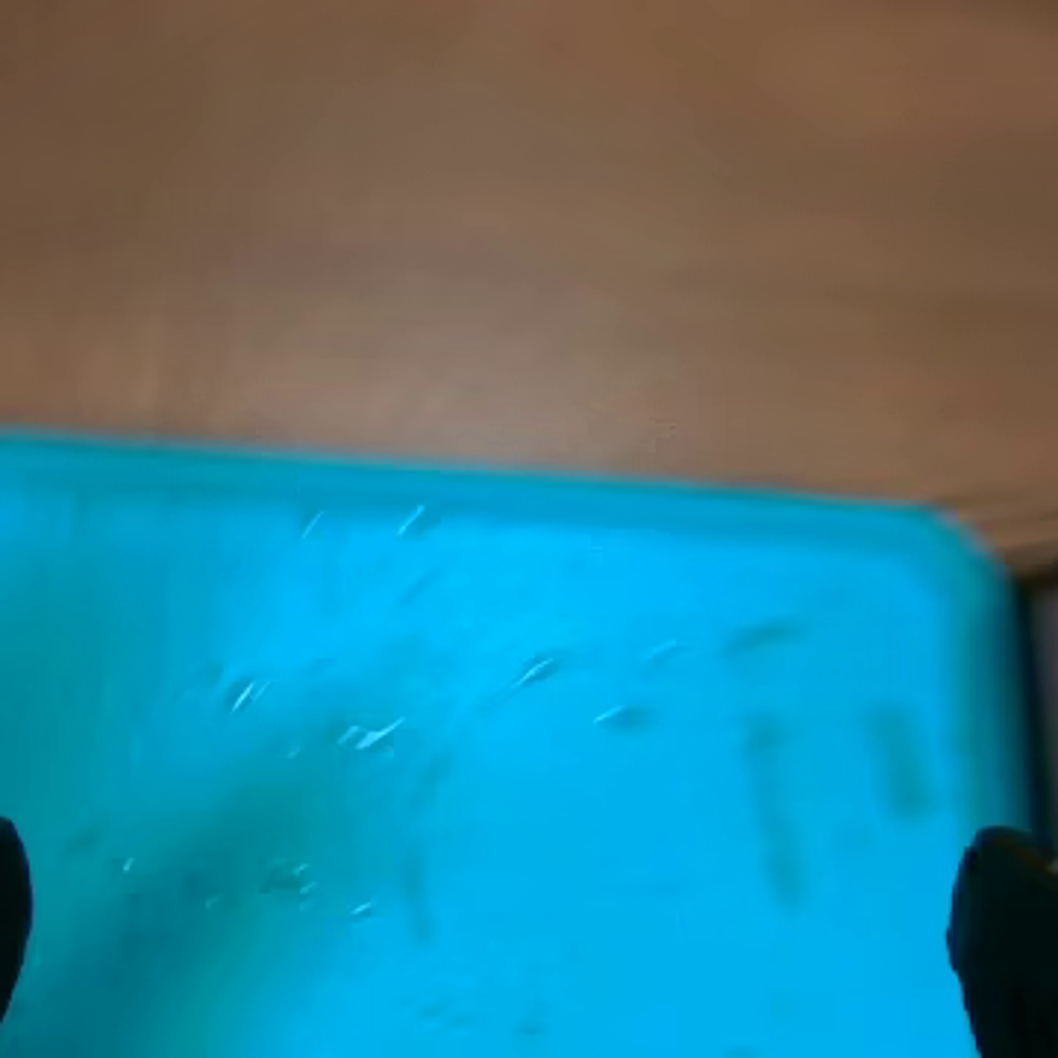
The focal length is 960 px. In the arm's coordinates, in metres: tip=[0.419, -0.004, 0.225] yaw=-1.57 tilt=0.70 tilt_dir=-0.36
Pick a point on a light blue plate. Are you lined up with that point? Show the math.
Light blue plate: at (492, 762)
Where the gripper would land if lowered straight down: (291, 764)
Error right in the image: about 0.067 m
Error up in the image: about 0.000 m
Image right, in the arm's axes = (cos(yaw), sin(yaw)) = (cos(-1.57), sin(-1.57)) = (0.001, -1.000)
Image up, in the arm's axes = (-sin(yaw), cos(yaw)) = (1.000, 0.001)
Move = error right * image right + error up * image up = 0.067 * (0.001, -1.000) + 0.000 * (1.000, 0.001) = (0.000, -0.067) m
Target = tip + move = (0.419, -0.004) + (0.000, -0.067) = (0.419, -0.071) m
Distance to move = sqrt(0.000^2 + (-0.067)^2) = 0.067 m
Lined up (within 0.02 m)? 0.067 >= 0.02, so no
